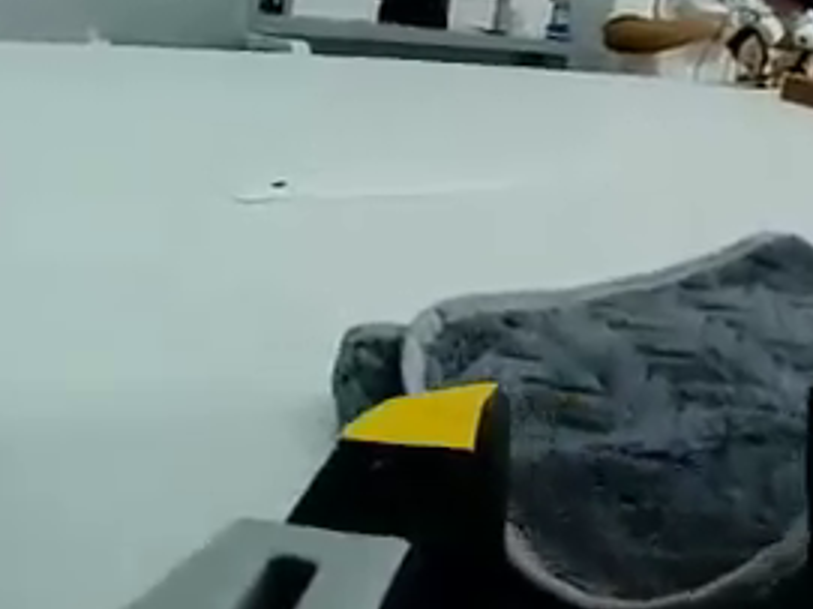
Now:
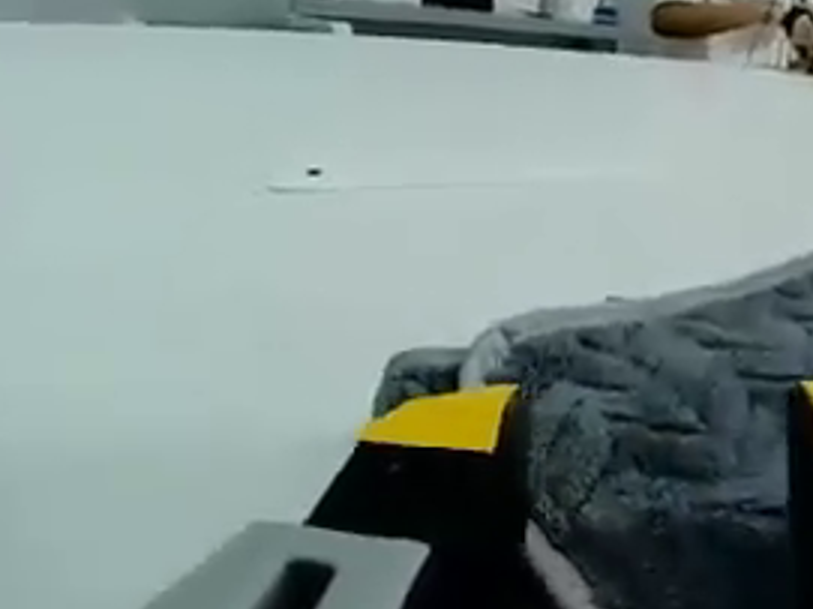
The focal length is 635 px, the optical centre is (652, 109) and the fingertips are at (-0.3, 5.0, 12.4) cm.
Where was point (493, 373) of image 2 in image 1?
[430, 347]
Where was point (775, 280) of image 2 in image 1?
[681, 274]
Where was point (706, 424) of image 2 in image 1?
[605, 387]
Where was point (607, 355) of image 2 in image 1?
[526, 332]
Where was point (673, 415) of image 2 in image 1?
[578, 379]
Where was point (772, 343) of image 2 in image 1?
[672, 326]
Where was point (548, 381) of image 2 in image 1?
[476, 353]
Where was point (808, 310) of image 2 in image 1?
[711, 300]
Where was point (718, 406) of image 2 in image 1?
[619, 375]
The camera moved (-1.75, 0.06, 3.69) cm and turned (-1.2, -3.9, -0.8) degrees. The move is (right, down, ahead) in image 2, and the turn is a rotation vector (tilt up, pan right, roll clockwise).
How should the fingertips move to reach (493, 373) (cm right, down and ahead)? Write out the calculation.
Match in image 1: (430, 347)
Lens distortion: significant, but it mostly cancels in the depth
With the camera's turn undone = (430, 347) rotated by (1.2, 3.9, 0.8) degrees = (476, 324)
Parallax in y = 324 - 373 = -49 px
Pixels from centre = 324 - 109 = 215 px
Depth = (focal length * move down - pixels from centre * move ahead) / parallax = (635 * 0.06 - 215 * 3.69) / (-49) = (38.1 - 793.35) / (-49) = -755.25 / (-49) = 15.4 cm
Right of the camera ~ -4.2 cm
Down from the camera ~ 7.0 cm
Offset = (right, down, depth) - fingertips = (-4.2, 7.0, 15.4) - (-0.3, 5.0, 12.4) = (-3.9, 2.0, 3.0) cm
If I closed now, would that point be between the fingertips? no
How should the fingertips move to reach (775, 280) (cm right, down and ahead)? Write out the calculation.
Match in image 1: (681, 274)
Lens distortion: too large to triangulate
Depth ~ 24.2 cm
Right of the camera ~ 4.9 cm
Down from the camera ~ 6.8 cm
Offset = (right, down, depth) - fingertips = (4.9, 6.8, 24.2) - (-0.3, 5.0, 12.4) = (5.2, 1.8, 11.8) cm
If I closed now, would that point be between the fingertips? no
